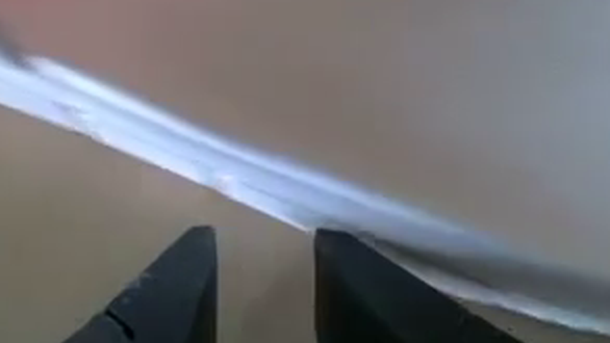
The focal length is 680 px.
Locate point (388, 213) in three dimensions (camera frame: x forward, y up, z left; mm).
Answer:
(123, -7, -14)

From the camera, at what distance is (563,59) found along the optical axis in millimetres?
142

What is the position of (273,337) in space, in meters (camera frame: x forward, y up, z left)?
(0.117, -0.028, 0.006)

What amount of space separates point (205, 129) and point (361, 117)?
0.101 ft

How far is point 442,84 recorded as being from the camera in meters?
0.138

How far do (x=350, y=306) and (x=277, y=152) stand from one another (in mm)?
46

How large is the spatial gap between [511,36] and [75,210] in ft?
0.306

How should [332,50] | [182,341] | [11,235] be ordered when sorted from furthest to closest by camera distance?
[332,50]
[11,235]
[182,341]

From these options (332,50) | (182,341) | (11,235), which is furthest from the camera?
(332,50)

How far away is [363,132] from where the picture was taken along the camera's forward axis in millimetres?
132

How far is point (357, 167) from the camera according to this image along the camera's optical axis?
0.129m

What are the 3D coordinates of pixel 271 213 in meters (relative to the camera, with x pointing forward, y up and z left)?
(0.125, -0.008, 0.007)

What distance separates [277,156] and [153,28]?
0.036 m

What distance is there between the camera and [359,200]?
122 millimetres

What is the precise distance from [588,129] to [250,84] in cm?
6.6

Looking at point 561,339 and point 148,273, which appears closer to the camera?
point 148,273

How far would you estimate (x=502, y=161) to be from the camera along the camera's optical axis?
0.134 m

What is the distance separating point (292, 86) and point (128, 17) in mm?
35

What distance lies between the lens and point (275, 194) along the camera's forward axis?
0.407 feet

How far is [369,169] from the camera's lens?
0.129 metres

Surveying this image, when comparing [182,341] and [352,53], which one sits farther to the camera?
[352,53]

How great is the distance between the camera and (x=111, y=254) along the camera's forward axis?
0.383 feet
